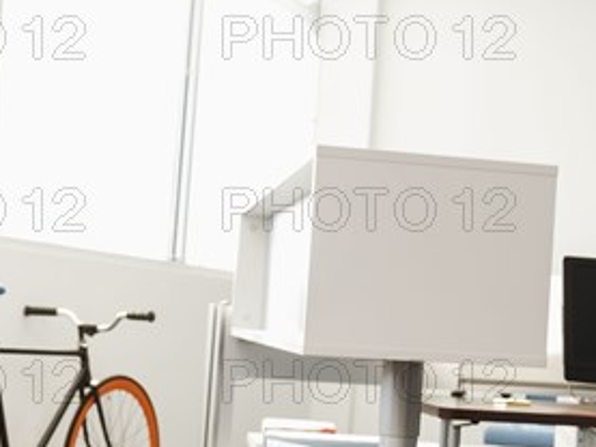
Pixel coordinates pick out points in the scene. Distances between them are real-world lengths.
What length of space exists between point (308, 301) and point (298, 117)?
4741mm

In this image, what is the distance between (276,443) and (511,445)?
1085 mm

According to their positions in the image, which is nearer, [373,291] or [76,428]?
[373,291]

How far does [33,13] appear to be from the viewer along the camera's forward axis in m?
4.75

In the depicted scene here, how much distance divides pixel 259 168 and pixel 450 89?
107 cm

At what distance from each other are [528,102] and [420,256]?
4.57 m

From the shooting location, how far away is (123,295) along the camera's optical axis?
5.11 m

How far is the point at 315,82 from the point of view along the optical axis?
694cm

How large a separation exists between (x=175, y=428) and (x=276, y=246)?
2479 mm

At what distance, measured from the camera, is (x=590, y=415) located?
106 inches

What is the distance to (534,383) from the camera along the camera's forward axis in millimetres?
3544

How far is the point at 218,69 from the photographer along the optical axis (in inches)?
236

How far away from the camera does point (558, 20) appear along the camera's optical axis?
6564 mm

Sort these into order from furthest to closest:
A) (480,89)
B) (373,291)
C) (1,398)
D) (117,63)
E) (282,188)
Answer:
1. (480,89)
2. (117,63)
3. (1,398)
4. (282,188)
5. (373,291)

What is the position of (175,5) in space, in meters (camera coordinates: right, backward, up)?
(-0.49, -5.62, 0.88)

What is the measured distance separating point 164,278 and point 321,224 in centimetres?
335

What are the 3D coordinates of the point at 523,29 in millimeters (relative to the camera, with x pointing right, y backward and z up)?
(1106, -6630, 956)

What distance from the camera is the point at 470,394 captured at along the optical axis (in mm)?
3227

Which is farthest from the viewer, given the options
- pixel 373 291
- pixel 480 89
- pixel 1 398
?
pixel 480 89

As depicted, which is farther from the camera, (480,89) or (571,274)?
(480,89)

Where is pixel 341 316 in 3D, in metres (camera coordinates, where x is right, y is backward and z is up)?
(0.07, -2.11, -0.15)

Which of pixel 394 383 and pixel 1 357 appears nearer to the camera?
pixel 394 383

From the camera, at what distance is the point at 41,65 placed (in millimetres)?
4813
